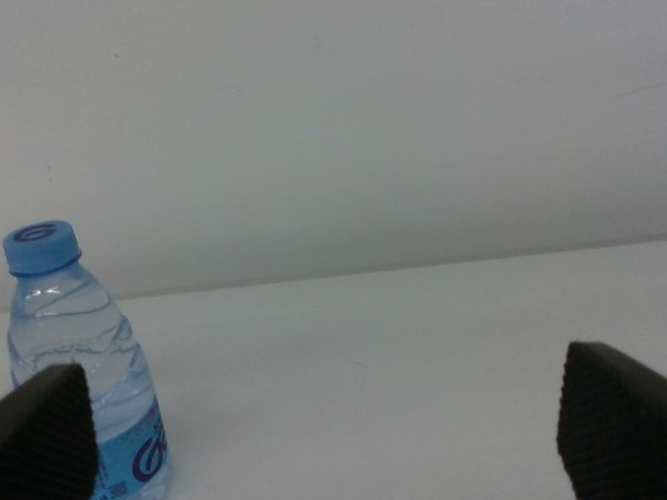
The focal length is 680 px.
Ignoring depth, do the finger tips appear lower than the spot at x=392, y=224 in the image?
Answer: Yes.
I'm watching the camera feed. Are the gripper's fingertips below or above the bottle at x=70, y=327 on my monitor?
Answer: Below.
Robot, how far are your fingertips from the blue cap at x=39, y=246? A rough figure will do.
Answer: About 25 cm.
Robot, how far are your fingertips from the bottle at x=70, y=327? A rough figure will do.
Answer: About 24 cm.
